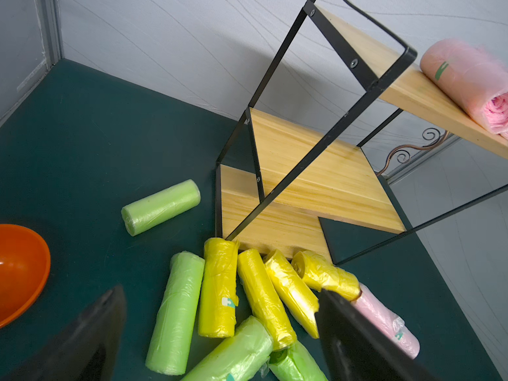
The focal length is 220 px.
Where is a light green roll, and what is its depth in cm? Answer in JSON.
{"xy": [169, 346], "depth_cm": 27.6}
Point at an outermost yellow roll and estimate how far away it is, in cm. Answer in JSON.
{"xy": [219, 300], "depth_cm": 32.2}
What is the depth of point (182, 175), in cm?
48.5
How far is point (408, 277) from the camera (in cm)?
58.3
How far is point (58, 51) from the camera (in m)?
0.543
